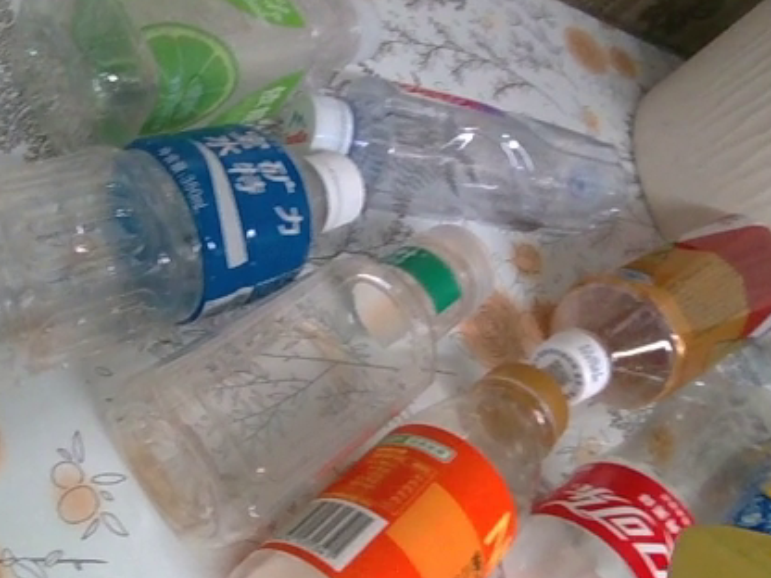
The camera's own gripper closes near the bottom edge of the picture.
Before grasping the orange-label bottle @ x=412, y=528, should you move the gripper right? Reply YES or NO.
YES
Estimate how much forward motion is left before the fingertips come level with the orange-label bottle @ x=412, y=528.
Estimated 9.4 centimeters.
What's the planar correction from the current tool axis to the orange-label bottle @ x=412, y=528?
The gripper should go 3.3 centimeters right and 8.3 centimeters down.
